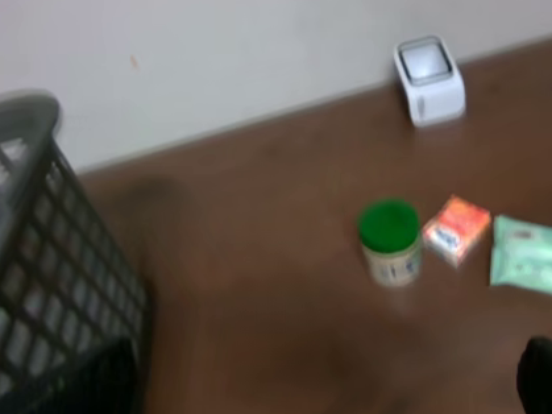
Q: How far away does the spot at (x=177, y=309) sit from the point where this was shot?
(1) 2.61 meters
(2) 1.20 meters
(3) 5.65 meters
(4) 0.56 meters
A: (4)
Q: So how much further back is the spot at (x=164, y=276) than the spot at (x=391, y=236), then?
(1) 0.78 meters
(2) 0.46 meters
(3) 0.16 meters
(4) 0.28 meters
A: (3)
Q: Where along the depth axis is the spot at (x=503, y=45), counting from the camera?
(1) 0.73 meters
(2) 1.54 meters
A: (1)
Q: Find the depth of the spot at (x=505, y=309).
(1) 0.06 meters
(2) 0.43 meters
(3) 0.11 meters
(4) 0.22 meters
A: (2)
Q: What is the distance between the camera and the spot at (x=73, y=327)?
(1) 0.15 meters
(2) 0.58 meters
(3) 0.37 meters
(4) 0.24 meters
A: (3)
